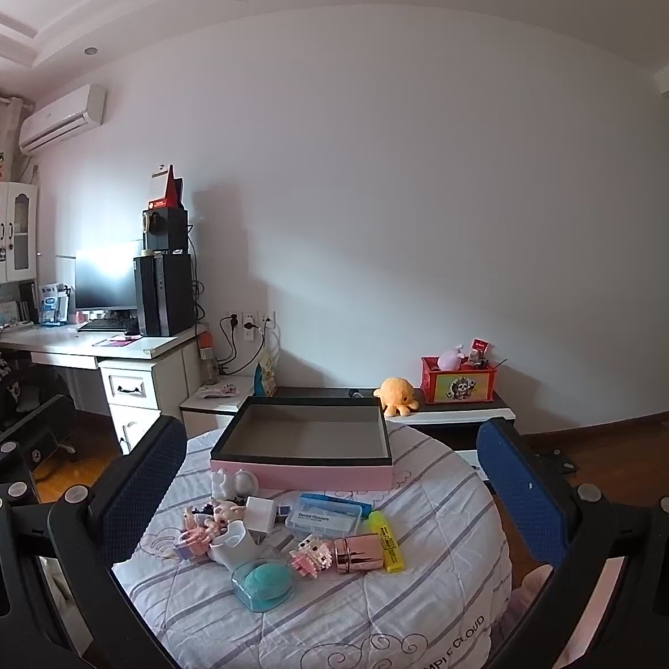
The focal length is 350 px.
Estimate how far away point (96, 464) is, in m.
1.495
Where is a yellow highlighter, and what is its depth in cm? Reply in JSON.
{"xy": [393, 563], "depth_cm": 32.1}
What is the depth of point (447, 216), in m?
1.559
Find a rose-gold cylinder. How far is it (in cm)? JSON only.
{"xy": [356, 552], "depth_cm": 32.2}
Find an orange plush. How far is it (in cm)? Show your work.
Pixel: (396, 394)
Edges: (386, 379), (407, 415)
Size in pixels = √((407 − 386)² + (415 − 379)²) = 42 px
True size ≈ 17.9 cm
Depth = focal length × true size ÷ size in pixels = 350 × 17.9 ÷ 42 = 149.2 cm
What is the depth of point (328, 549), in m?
0.331
